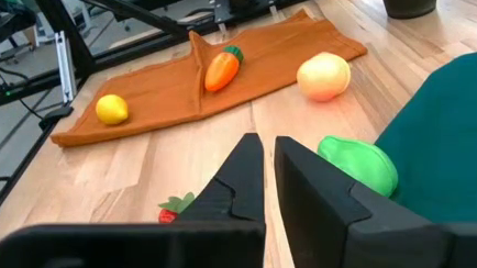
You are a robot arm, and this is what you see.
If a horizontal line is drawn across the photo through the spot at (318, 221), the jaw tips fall above it.
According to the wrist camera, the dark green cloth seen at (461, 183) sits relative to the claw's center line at 9 cm down.
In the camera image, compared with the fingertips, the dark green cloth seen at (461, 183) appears lower.
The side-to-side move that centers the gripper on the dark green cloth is 15 cm right.
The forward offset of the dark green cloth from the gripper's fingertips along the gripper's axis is 12 cm.
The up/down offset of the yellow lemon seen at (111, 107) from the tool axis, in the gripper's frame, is 14 cm down.
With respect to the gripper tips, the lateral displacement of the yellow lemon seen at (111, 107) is 17 cm left.
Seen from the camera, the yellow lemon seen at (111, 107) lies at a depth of 50 cm.
